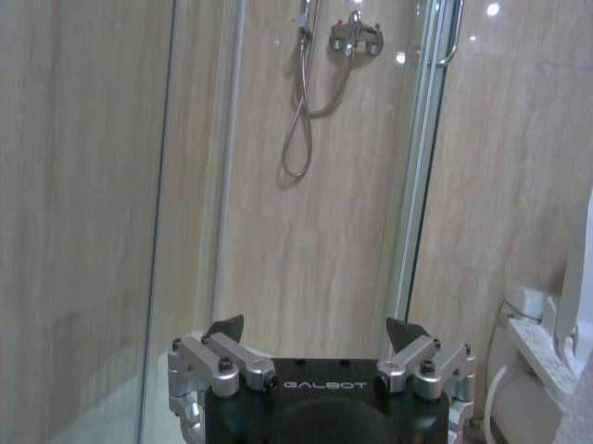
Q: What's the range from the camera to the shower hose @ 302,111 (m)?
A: around 1.198 metres
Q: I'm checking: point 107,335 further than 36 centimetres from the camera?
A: yes
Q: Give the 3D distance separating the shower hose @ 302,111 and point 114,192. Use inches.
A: around 28.5 inches
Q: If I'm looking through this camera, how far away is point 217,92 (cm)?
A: around 124.4 centimetres
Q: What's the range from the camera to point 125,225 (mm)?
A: around 704 millimetres
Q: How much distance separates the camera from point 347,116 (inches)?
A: around 46.2 inches
